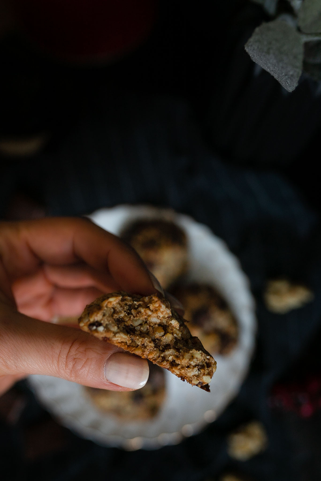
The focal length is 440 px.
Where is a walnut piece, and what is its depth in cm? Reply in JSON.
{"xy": [285, 295], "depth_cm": 34.8}
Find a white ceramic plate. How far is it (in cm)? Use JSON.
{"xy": [179, 394], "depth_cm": 33.9}
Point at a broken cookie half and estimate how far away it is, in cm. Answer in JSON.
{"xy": [150, 334], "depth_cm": 20.1}
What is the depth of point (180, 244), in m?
0.339
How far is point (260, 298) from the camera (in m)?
0.365
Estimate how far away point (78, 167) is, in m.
0.369
